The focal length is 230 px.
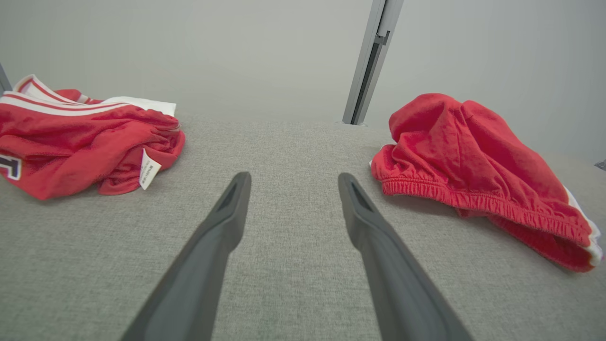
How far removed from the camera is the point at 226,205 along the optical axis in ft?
0.28

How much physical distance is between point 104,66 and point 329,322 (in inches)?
31.22

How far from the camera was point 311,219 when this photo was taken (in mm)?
207

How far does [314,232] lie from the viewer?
0.642 feet

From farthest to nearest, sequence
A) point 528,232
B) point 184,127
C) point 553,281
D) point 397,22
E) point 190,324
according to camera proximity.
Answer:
1. point 397,22
2. point 184,127
3. point 528,232
4. point 553,281
5. point 190,324

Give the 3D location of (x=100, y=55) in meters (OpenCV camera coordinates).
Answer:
(-0.527, -0.286, 0.579)

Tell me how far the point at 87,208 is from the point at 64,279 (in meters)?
0.06

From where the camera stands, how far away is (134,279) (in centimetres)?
15.0

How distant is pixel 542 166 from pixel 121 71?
0.86m

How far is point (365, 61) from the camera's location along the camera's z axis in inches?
24.51

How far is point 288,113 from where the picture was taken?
2.248ft

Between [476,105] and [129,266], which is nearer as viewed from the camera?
[129,266]

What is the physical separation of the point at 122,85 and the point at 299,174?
0.66 m

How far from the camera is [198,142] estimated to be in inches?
11.30

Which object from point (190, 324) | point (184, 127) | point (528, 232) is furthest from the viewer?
point (184, 127)

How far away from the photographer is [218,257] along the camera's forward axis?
6.9 centimetres

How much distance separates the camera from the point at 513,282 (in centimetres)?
18.1

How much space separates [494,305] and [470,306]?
0.070 ft

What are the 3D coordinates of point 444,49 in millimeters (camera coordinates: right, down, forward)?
(382, -310, 607)

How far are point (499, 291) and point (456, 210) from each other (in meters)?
0.08

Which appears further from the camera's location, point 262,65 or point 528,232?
point 262,65

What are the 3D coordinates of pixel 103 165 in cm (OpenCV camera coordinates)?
(-16.5, 0.1, 18.7)

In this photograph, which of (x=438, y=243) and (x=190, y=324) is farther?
(x=438, y=243)
